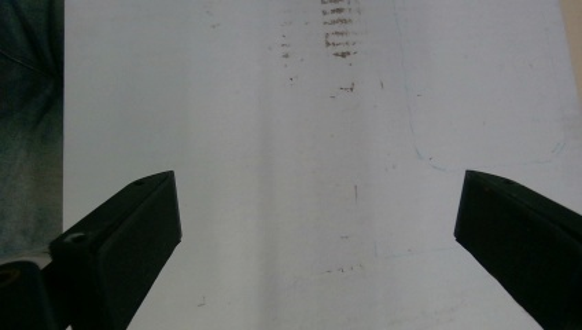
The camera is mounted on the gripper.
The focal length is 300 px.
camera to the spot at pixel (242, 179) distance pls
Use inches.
10.0 in.
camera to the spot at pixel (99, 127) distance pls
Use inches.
9.5 in.
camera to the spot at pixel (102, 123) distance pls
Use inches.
9.5 in.
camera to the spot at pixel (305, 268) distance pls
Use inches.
10.0 in.
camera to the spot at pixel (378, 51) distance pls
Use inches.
11.4 in.
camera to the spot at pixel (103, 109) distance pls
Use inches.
9.6 in.
